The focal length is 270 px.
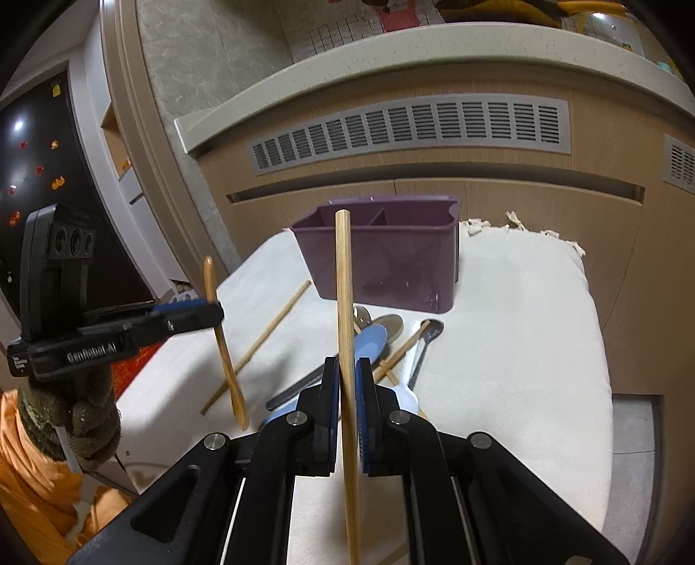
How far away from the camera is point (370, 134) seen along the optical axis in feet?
1.206

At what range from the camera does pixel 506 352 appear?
22.1 centimetres

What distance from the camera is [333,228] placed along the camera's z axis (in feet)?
0.889

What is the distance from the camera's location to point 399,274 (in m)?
0.274

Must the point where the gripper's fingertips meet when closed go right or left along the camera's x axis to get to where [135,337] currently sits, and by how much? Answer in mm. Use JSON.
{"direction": "left", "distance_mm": 120}

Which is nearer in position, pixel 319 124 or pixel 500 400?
pixel 500 400

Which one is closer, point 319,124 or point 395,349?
point 395,349

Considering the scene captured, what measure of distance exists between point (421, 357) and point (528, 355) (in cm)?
10.9

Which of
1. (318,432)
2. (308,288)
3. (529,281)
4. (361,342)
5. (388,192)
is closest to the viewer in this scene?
(318,432)

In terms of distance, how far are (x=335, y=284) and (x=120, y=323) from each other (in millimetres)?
248

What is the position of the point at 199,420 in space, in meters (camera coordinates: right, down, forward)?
(-0.164, 0.140, 0.243)

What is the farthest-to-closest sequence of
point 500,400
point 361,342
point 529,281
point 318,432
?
point 529,281, point 361,342, point 500,400, point 318,432

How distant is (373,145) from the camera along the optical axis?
0.379 m

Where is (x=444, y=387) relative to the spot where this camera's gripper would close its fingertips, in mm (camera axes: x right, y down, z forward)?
(86, 45, 87)

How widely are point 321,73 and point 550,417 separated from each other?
1.659ft

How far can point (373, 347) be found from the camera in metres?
0.243

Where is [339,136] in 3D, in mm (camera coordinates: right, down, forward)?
(-12, -267, 393)

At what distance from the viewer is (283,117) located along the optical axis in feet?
1.330

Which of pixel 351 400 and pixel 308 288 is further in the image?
pixel 308 288

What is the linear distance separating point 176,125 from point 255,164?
0.929ft

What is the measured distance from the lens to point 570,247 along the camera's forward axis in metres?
0.294

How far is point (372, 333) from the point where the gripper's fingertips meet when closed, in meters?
0.127

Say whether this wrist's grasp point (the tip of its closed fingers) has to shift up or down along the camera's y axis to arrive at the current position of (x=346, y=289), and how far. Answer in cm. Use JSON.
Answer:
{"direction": "up", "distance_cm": 3.9}

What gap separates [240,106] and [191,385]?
0.489 meters

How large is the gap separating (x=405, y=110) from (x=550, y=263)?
0.300m

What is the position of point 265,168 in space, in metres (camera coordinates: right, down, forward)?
(-0.170, -0.267, 0.503)

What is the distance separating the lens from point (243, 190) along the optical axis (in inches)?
22.90
